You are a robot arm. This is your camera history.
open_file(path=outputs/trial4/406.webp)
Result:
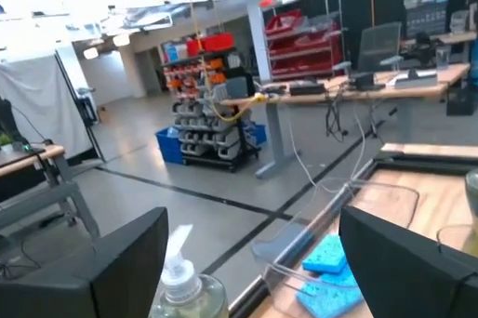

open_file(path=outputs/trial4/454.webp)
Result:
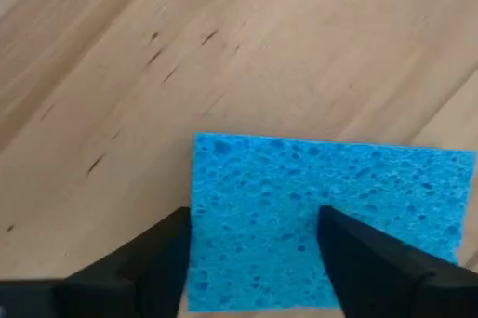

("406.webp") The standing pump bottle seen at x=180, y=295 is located 14.5 cm from the end effector's fingertips.
